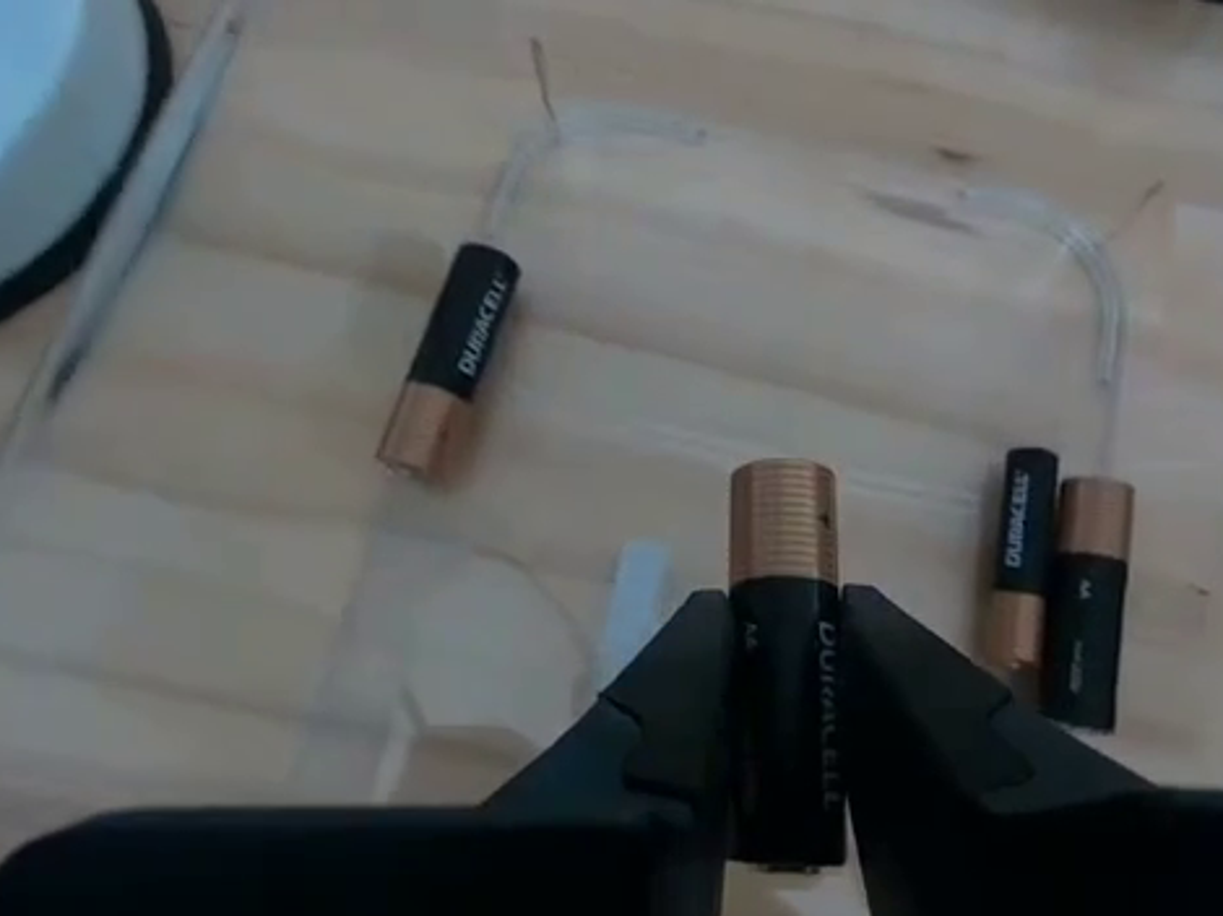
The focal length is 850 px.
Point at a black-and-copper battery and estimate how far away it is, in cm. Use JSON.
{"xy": [781, 521], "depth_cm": 10.2}
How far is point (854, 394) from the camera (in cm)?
18.3
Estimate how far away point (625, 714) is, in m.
0.071
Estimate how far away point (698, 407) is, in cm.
18.1
